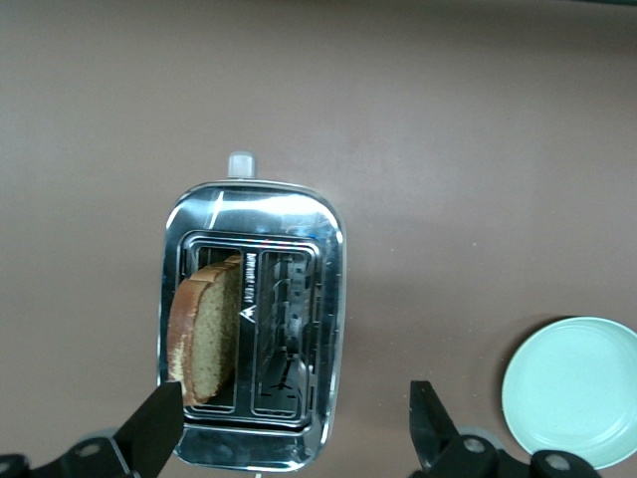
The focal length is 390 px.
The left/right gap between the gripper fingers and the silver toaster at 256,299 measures 0.045m left.
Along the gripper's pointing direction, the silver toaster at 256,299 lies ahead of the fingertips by 0.158m.
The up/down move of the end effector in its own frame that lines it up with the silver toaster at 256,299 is 0.002m up.
